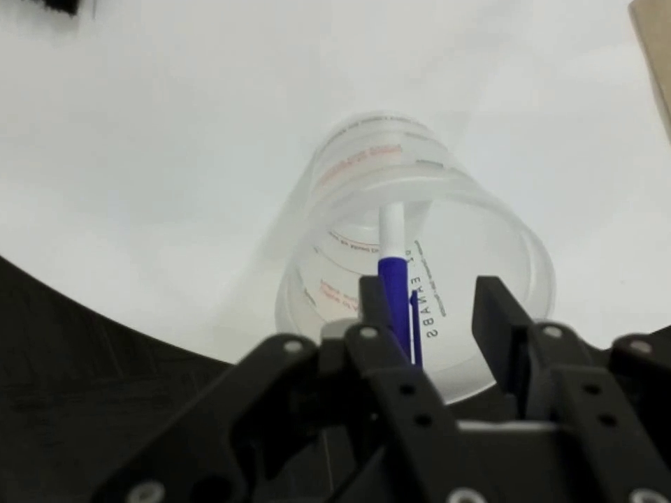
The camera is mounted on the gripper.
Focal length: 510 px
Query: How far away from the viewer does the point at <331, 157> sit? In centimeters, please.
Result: Around 21.8 cm.
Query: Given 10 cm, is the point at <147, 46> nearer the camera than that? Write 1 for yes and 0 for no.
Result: 0
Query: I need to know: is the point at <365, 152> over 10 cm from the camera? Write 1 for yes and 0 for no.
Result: 1
